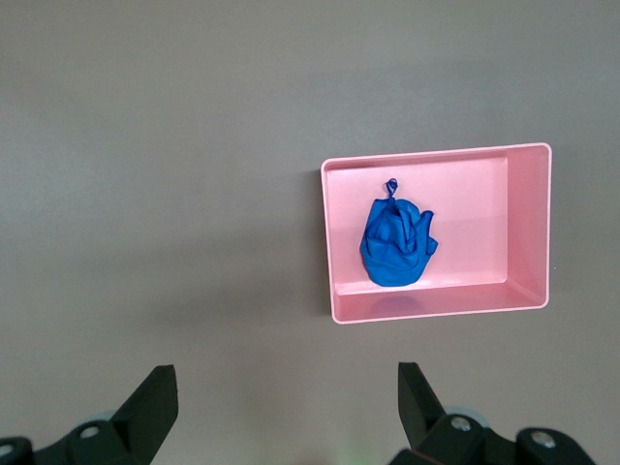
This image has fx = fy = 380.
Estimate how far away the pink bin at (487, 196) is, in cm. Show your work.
Physical size ≈ 25.4 cm
Edge pixels: (435, 153), (447, 314)
Size in pixels = √((447 - 435)² + (314 - 153)²) = 161 px
Distance = focal length · physical size / size in pixels = 380 · 25.4 / 161 = 60.0 cm
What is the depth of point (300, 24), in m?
0.574
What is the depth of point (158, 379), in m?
0.136
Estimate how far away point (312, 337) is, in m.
0.660
